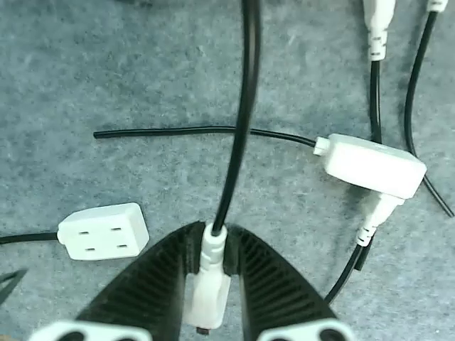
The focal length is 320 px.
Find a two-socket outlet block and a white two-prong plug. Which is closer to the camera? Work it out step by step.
Two-socket outlet block: at (103, 230), depth ~ 19.0 cm
White two-prong plug: at (207, 280), depth ~ 11.1 cm
Compare the depths: 11.1 < 19.0
Answer: white two-prong plug
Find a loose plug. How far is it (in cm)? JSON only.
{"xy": [377, 32], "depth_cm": 15.8}
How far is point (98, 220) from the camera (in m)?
0.188
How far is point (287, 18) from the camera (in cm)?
17.0
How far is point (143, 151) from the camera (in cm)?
19.5
